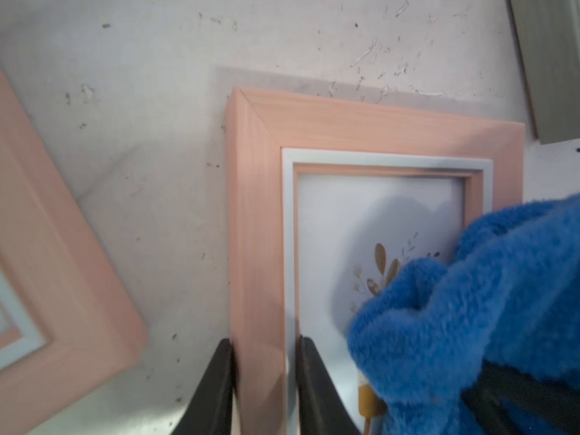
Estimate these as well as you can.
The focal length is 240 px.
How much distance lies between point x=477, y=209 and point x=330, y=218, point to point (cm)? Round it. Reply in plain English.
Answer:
That's roughly 8 centimetres.
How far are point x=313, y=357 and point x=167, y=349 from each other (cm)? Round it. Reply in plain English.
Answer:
5 centimetres
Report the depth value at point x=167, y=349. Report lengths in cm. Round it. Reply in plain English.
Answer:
About 9 centimetres.
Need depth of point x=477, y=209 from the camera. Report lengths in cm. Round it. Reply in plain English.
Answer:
Depth: 13 centimetres.
